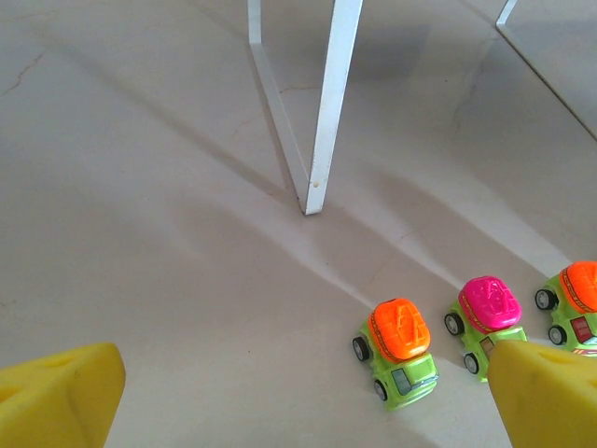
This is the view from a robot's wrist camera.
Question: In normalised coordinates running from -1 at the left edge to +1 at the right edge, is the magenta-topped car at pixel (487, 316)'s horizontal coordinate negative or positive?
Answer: positive

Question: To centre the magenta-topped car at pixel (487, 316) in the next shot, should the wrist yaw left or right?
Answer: right

